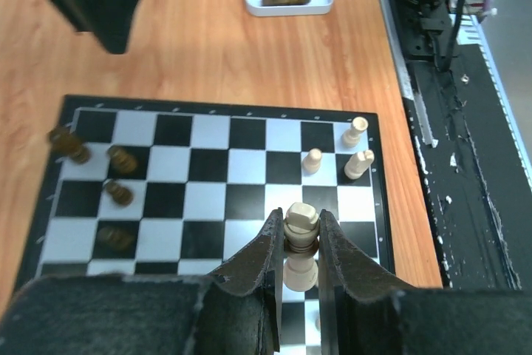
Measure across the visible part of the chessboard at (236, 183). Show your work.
True size ≈ 28.1 cm
Opposite edges: (40, 191), (384, 177)
Size in pixels = sqrt((384 - 40)^2 + (191 - 177)^2) = 344 px
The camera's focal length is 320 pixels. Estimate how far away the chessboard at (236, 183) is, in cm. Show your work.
Depth = focal length * true size / size in pixels = 320 * 28.1 / 344 = 26.1 cm
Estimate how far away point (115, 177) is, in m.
0.26
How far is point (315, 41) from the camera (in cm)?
35.6
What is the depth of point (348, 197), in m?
0.28
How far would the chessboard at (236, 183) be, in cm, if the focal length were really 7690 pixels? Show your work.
Depth = focal length * true size / size in pixels = 7690 * 28.1 / 344 = 628.2 cm
